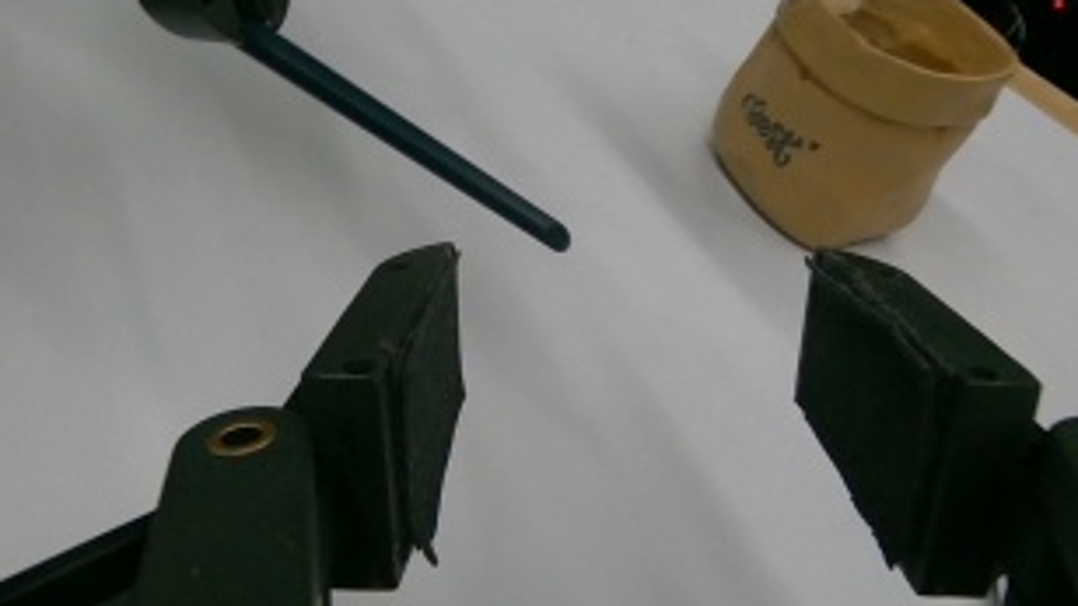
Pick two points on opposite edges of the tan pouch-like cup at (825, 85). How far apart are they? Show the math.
Real size ~ 7.3 cm
Edge pixels: (760, 39), (938, 164)
Apparent size = sqrt((938 - 760)**2 + (164 - 39)**2) = 218 px
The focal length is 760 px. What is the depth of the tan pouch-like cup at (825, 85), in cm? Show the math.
Distance = focal length * real size / apparent size = 760 * 7.3 / 218 = 25.4 cm
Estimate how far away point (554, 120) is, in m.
0.298
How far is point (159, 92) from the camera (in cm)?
25.7
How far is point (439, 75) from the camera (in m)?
0.302
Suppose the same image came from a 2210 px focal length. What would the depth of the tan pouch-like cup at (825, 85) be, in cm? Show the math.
Distance = focal length * real size / apparent size = 2210 * 7.3 / 218 = 74.0 cm
